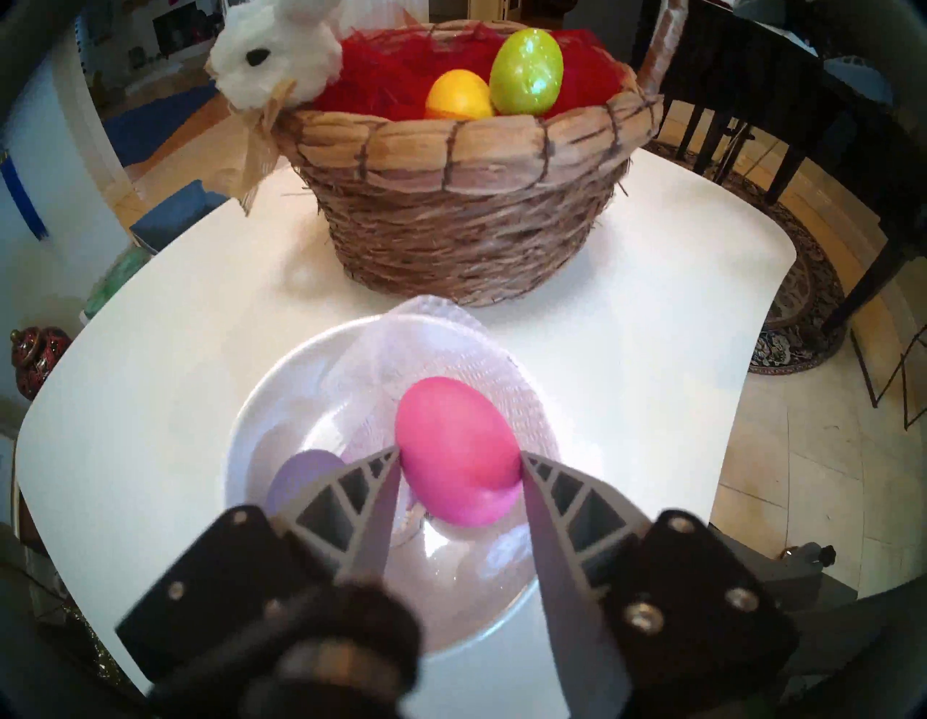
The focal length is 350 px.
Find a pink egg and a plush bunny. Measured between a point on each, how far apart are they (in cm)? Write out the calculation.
Pink egg: pixel (458, 448), depth ≈ 11.5 cm
Plush bunny: pixel (272, 41), depth ≈ 11.9 cm
Gap across the image ≈ 18.2 cm
Depth gap = 11.9 - 11.5 = 0.4 cm
Total distance = sqrt(gap across the image^2 + depth gap^2) = sqrt(18.2^2 + 0.4^2) = 18.2 cm
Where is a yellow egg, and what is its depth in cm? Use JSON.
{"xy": [458, 96], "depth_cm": 15.9}
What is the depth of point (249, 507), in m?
0.075
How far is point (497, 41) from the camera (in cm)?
23.4
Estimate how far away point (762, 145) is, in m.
1.901
